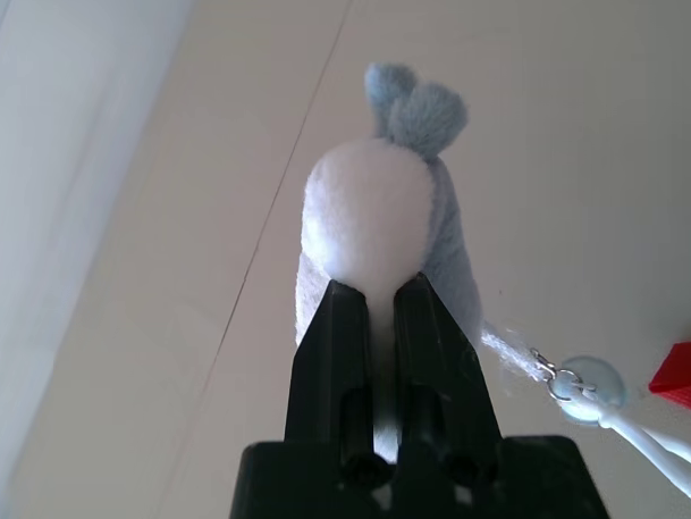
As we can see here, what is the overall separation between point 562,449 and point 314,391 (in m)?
0.039

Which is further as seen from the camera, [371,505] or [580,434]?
[580,434]

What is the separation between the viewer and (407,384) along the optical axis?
0.080 metres

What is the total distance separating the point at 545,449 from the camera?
6.2 cm

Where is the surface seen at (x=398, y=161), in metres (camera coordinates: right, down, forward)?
(0.014, -0.025, 0.116)

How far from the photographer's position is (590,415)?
0.571ft

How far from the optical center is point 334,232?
4.39 inches

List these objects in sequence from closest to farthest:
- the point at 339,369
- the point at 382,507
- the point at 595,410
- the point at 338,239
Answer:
the point at 382,507, the point at 339,369, the point at 338,239, the point at 595,410

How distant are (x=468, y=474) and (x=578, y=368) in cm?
14.3

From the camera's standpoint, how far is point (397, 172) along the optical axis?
0.114m

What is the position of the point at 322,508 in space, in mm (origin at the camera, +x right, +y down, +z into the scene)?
(-3, 32, 57)

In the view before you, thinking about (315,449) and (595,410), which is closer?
(315,449)

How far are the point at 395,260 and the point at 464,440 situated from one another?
0.156ft

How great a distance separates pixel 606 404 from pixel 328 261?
13.1 centimetres

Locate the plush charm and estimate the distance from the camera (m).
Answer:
[371,206], 0.110 m

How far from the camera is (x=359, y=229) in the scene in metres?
0.109

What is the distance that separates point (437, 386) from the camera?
75 mm

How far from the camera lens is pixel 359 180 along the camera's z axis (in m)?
0.114
